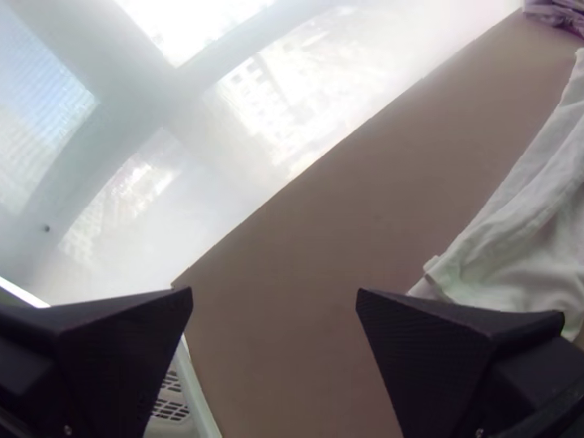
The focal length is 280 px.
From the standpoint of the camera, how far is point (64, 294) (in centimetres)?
44.5

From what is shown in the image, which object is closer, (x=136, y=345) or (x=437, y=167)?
(x=136, y=345)

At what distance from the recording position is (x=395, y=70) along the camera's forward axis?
1.642 feet

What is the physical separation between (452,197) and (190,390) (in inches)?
14.42

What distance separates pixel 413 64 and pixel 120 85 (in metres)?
0.561

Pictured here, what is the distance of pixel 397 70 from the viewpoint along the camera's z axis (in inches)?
19.71

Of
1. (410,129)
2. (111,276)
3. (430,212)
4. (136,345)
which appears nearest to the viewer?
(136,345)

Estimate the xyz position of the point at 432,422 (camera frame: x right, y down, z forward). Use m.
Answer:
(0.040, 0.055, 0.054)

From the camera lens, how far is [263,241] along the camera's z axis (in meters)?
0.362

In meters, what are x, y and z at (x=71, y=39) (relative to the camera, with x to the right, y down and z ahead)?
(-0.310, -0.265, 0.244)

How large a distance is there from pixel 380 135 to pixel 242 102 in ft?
0.760

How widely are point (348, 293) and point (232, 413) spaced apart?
180mm

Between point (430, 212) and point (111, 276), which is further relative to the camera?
point (111, 276)

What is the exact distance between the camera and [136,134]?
38.2cm

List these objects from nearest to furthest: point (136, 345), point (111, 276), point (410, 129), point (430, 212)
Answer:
point (136, 345)
point (430, 212)
point (410, 129)
point (111, 276)

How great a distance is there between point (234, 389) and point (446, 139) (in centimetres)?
39.4

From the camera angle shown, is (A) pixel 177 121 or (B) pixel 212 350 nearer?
(B) pixel 212 350

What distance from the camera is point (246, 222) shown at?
1.303ft

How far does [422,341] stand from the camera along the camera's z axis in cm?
6.5

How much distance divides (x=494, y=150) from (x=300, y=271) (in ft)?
0.929

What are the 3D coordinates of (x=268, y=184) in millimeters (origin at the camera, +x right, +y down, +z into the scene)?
(-46, -66, 533)

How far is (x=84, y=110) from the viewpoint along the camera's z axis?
1.039 ft

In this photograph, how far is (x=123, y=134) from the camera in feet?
1.216
